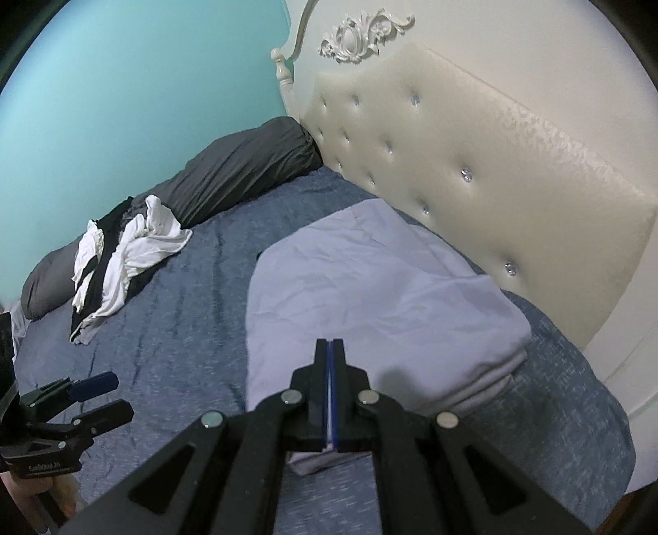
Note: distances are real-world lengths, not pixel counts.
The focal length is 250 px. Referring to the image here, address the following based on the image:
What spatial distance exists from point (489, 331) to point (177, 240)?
33.47 inches

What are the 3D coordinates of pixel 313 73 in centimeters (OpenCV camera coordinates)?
(-4.5, -61.3, 55.4)

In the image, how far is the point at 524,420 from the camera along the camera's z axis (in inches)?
6.69

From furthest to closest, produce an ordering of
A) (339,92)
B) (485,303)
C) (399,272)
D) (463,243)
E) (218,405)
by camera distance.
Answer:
1. (339,92)
2. (463,243)
3. (218,405)
4. (399,272)
5. (485,303)

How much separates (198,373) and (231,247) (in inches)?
14.43

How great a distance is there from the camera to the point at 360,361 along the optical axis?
0.642 ft

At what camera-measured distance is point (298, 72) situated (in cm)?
64.8

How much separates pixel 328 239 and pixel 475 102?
270mm

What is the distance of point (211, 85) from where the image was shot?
77.2 centimetres

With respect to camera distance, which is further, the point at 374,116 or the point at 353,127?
the point at 353,127

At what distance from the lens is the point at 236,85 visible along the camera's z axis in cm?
81.5

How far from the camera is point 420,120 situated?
1.013 feet

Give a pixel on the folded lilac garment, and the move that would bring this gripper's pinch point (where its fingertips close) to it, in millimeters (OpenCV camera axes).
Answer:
(370, 288), offset (40, -32, 126)

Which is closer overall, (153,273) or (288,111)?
(153,273)

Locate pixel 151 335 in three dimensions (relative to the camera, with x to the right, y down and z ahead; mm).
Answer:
(-392, 114, 454)

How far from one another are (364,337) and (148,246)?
0.754m

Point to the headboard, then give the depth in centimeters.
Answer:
[493, 165], 23.1 centimeters

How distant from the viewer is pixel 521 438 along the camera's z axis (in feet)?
0.522

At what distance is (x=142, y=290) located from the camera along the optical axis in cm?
60.0
